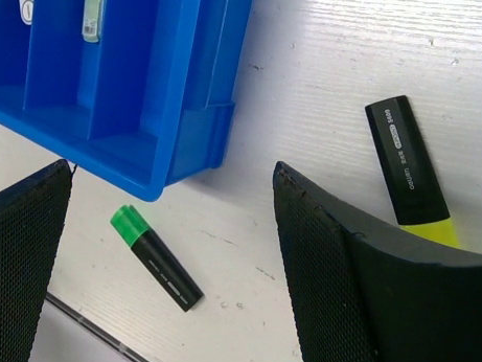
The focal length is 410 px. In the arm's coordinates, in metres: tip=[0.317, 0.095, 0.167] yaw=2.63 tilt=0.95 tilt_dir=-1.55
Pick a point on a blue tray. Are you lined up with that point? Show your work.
Blue tray: pixel (136, 106)
Where the gripper would land, going straight down: (313, 128)
Offset right in the image ≈ -0.147 m
Offset up in the image ≈ 0.008 m
Image right, in the arm's axes = (cos(yaw), sin(yaw)) = (cos(2.63), sin(2.63)) = (-0.872, 0.490)
Image up, in the arm's axes = (-sin(yaw), cos(yaw)) = (-0.490, -0.872)
Move = offset right · image right + offset up · image up = -0.147 · (-0.872, 0.490) + 0.008 · (-0.490, -0.872) = (0.124, -0.079) m
Goal = tip + move = (0.317, 0.095) + (0.124, -0.079) = (0.441, 0.016) m
Length of the move = √(0.124² + (-0.079)²) = 0.147 m
Lined up (within 0.02 m)? 0.147 ≥ 0.02, so no
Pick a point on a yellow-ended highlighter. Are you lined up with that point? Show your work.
Yellow-ended highlighter: pixel (419, 205)
Where the gripper would land, going straight down: (313, 128)
Offset right in the image ≈ 0.068 m
Offset up in the image ≈ -0.037 m
Image right, in the arm's axes = (cos(yaw), sin(yaw)) = (cos(2.63), sin(2.63)) = (-0.872, 0.490)
Image up, in the arm's axes = (-sin(yaw), cos(yaw)) = (-0.490, -0.872)
Move = offset right · image right + offset up · image up = 0.068 · (-0.872, 0.490) + (-0.037) · (-0.490, -0.872) = (-0.041, 0.066) m
Goal = tip + move = (0.317, 0.095) + (-0.041, 0.066) = (0.276, 0.161) m
Length of the move = √((-0.041)² + 0.066²) = 0.078 m
Lined up (within 0.02 m)? 0.078 ≥ 0.02, so no
